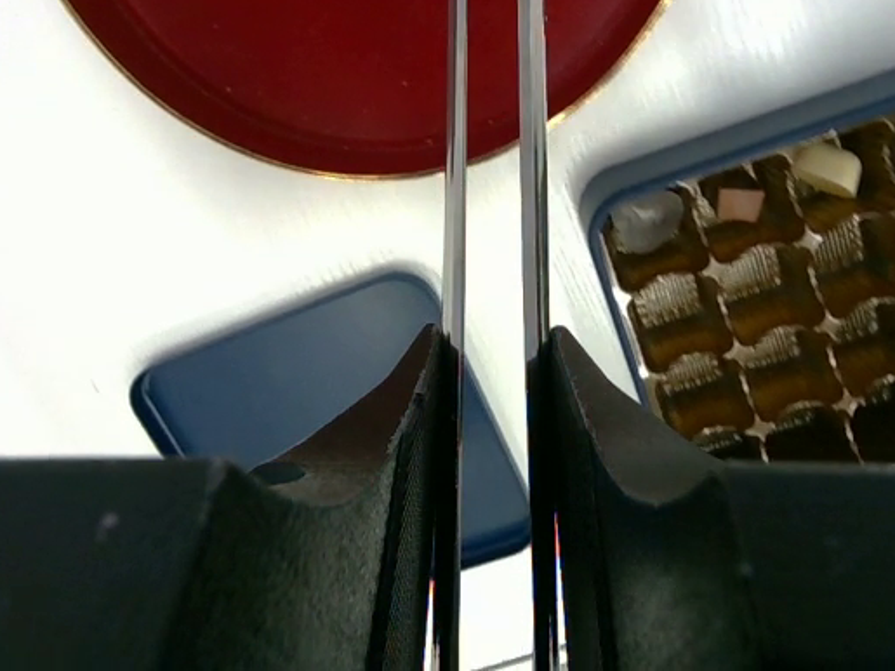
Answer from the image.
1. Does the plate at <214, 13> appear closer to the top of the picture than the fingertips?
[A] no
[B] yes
B
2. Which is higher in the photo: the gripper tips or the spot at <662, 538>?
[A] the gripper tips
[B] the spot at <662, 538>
A
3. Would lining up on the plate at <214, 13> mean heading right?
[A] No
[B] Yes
A
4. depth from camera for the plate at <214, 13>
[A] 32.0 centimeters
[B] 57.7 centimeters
A
